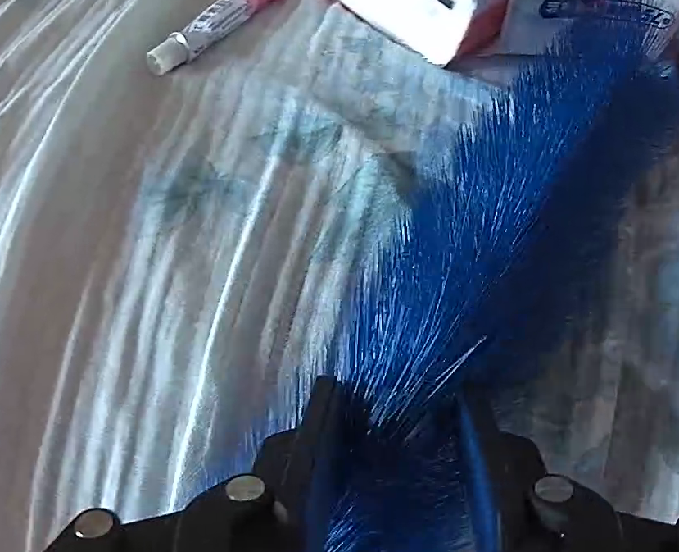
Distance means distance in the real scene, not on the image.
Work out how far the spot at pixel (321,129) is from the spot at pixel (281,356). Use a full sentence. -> distance from the spot at pixel (321,129) to the spot at pixel (281,356) is roughly 83 millimetres
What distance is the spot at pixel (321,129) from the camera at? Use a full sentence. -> The range from the camera to the spot at pixel (321,129) is 176 millimetres.
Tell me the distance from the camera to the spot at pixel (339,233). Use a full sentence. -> From the viewpoint of this photo, the spot at pixel (339,233) is 161 millimetres away.
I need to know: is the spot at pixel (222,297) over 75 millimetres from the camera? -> Yep
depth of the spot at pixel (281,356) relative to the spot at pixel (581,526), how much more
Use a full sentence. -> The depth of the spot at pixel (281,356) minus the depth of the spot at pixel (581,526) comes out to 84 millimetres.
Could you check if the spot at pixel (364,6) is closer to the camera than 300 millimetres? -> Yep
